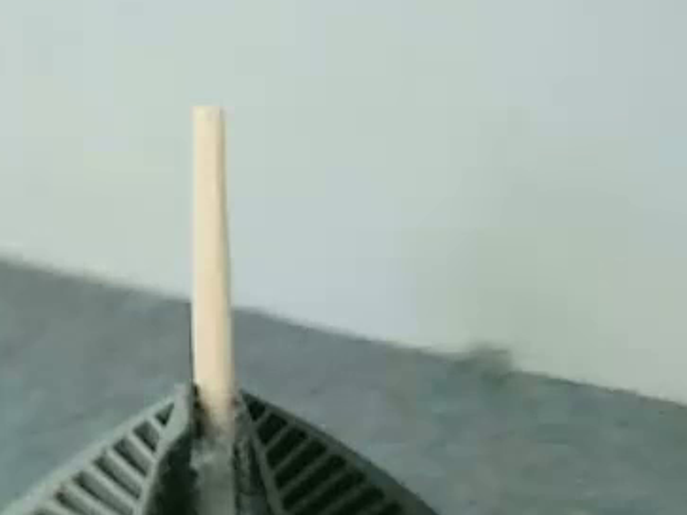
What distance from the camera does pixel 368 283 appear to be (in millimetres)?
558

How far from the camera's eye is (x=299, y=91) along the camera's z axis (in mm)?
490

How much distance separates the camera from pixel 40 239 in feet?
1.908

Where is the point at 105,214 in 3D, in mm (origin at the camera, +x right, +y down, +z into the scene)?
(-162, -29, 573)

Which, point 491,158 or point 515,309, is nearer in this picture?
point 491,158

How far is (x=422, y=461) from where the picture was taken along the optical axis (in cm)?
46.5

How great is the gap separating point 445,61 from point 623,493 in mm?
252

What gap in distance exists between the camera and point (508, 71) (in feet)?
1.492

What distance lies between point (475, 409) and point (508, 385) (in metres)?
0.031

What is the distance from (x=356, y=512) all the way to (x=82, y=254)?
0.504 meters

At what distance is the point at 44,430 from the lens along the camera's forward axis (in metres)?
0.437

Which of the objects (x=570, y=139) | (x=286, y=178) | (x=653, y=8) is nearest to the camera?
(x=653, y=8)

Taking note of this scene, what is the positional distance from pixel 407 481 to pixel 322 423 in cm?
5.6

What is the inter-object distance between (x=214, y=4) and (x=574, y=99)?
7.90 inches

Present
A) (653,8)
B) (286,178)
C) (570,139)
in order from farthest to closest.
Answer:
1. (286,178)
2. (570,139)
3. (653,8)

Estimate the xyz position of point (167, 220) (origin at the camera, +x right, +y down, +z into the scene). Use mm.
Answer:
(-117, -25, 562)

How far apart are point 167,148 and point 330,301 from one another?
147 mm

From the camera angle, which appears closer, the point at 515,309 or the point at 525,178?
the point at 525,178

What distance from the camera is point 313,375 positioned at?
1.630 ft

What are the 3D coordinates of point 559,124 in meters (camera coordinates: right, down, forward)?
(0.115, -0.071, 0.466)

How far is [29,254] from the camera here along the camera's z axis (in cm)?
54.2

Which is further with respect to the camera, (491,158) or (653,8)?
(491,158)

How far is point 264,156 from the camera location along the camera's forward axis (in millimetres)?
520
